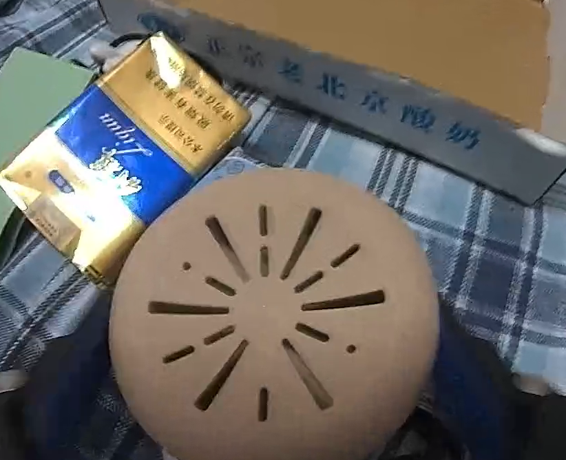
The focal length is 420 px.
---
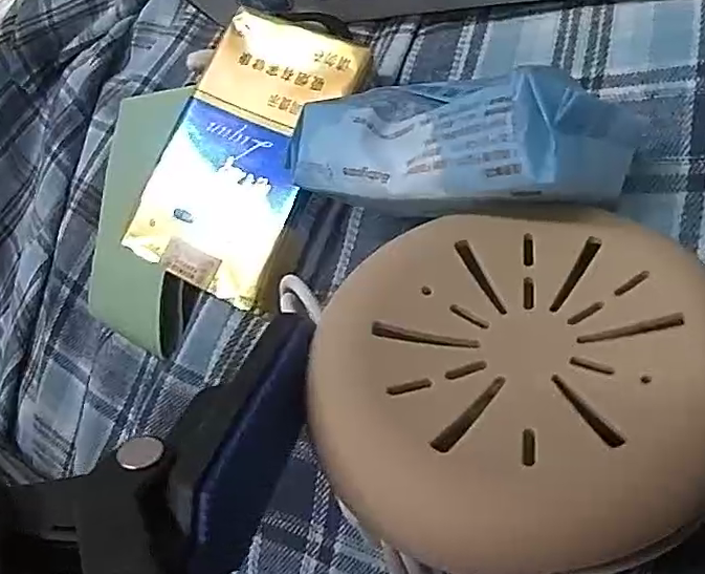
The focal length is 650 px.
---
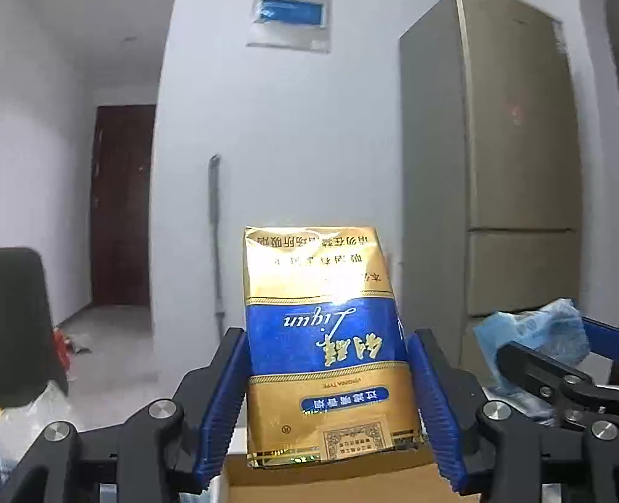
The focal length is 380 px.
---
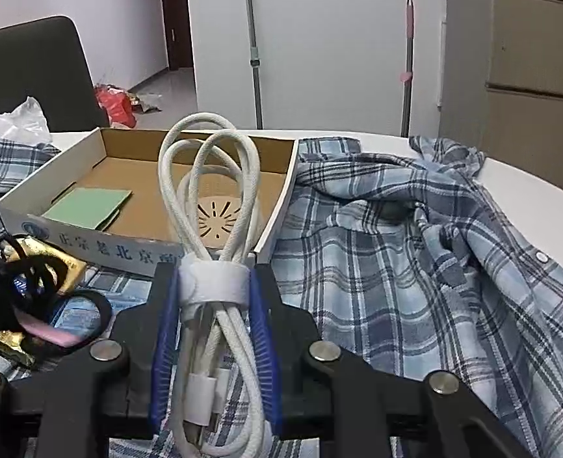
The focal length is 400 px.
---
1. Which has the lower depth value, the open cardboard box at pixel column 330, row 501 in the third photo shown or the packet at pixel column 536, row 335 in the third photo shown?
packet
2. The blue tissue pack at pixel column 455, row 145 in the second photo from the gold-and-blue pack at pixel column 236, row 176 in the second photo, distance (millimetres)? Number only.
87
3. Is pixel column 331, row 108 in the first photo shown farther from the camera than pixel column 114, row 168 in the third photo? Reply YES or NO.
NO
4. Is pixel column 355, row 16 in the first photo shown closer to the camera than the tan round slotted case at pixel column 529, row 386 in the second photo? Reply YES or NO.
NO
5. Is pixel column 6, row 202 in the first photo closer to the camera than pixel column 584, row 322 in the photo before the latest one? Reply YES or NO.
YES
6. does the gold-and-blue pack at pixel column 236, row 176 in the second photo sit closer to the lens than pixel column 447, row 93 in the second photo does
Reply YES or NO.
NO
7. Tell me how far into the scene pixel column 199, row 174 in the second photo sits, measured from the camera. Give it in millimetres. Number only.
195
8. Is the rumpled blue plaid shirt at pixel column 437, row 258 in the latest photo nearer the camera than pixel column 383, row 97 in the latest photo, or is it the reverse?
rumpled blue plaid shirt at pixel column 437, row 258 in the latest photo
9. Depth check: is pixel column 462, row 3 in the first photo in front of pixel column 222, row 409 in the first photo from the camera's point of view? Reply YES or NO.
NO
